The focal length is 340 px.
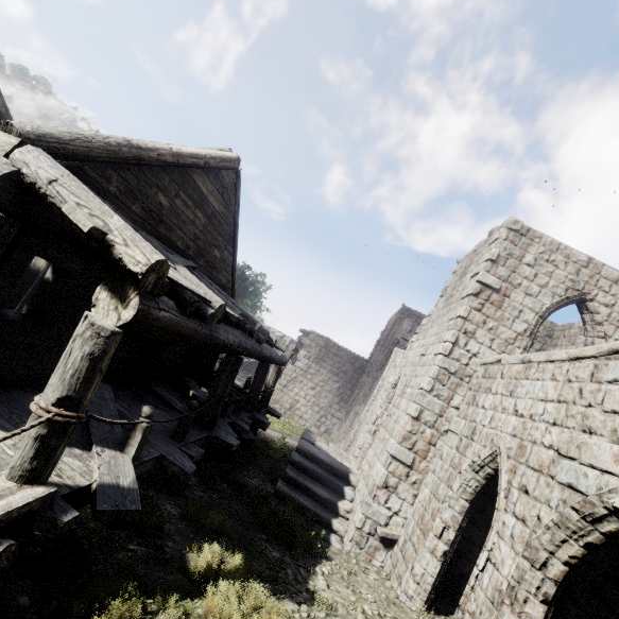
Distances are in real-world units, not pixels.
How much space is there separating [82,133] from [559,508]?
29.1 feet

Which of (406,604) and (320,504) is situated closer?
(406,604)

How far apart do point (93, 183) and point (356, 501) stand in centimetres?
1060

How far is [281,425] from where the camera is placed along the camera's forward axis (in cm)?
2006

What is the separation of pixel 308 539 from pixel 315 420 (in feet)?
53.4

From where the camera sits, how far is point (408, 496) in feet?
30.7

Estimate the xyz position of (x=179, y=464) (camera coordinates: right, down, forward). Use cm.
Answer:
(-213, 255, 570)

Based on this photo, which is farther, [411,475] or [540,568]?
[411,475]

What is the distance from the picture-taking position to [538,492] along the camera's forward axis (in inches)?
208

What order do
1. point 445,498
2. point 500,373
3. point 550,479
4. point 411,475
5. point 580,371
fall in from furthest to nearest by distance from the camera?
point 411,475 > point 500,373 > point 445,498 > point 580,371 > point 550,479

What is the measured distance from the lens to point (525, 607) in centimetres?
459

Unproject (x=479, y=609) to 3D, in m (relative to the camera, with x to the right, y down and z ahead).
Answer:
(2.64, 4.66, 5.23)

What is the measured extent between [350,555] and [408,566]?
68.2 inches

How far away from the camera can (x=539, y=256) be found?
34.0ft

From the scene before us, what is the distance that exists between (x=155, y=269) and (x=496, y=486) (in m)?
10.3

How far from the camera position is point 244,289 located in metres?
33.4

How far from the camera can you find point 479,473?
286 inches

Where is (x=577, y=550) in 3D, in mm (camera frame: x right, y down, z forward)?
(3514, 3163, 4371)

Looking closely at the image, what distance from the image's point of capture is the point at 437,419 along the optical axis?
31.7 feet

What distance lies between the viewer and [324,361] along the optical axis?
24.4m

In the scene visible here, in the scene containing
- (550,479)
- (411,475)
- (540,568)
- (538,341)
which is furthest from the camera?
(538,341)

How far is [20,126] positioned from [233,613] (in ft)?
21.5

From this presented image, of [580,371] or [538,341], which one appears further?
[538,341]
